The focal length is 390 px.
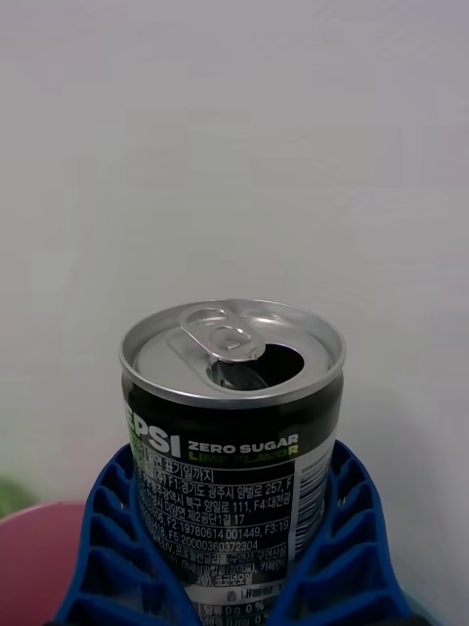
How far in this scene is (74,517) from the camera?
0.29 metres

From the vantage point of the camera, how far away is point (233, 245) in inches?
7.70

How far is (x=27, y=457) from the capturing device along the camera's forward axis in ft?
1.09

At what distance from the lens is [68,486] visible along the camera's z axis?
0.32 m

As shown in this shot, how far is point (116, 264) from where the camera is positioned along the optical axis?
0.23m

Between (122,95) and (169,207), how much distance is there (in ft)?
0.21

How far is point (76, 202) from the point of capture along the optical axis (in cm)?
22.5

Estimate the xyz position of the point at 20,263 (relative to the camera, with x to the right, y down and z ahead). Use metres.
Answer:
(-0.143, -0.036, 0.260)

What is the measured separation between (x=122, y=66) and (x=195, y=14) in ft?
0.15

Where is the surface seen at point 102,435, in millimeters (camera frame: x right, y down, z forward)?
(-94, 87, 279)

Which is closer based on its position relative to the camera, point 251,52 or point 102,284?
point 251,52

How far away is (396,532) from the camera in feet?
0.68

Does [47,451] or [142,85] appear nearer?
[142,85]

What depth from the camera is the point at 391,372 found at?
0.596ft

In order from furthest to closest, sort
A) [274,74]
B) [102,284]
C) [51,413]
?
[51,413] → [102,284] → [274,74]

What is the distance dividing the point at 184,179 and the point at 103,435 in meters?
0.19

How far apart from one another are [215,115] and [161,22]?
0.05 m
